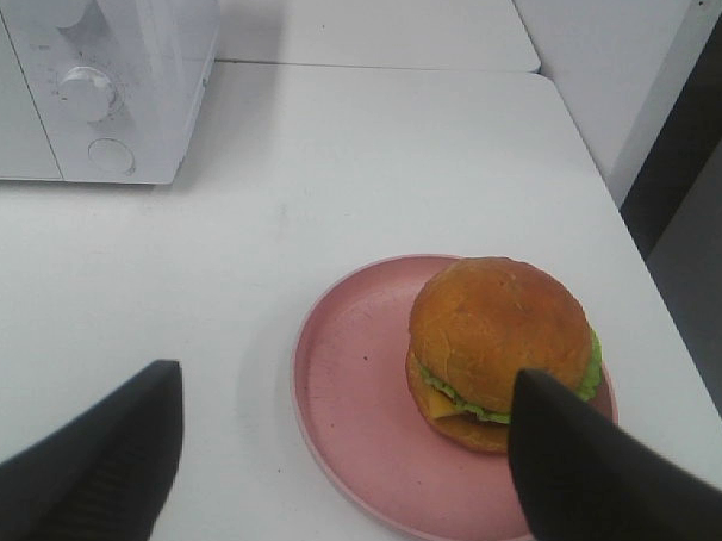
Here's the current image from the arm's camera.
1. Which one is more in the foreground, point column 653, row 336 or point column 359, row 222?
Closer: point column 653, row 336
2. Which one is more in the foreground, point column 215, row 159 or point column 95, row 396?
Closer: point column 95, row 396
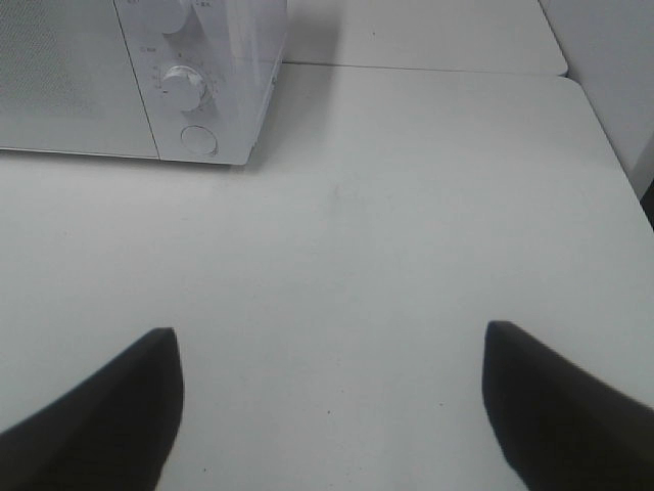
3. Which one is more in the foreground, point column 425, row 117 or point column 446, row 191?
Closer: point column 446, row 191
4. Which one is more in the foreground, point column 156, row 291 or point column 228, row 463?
Closer: point column 228, row 463
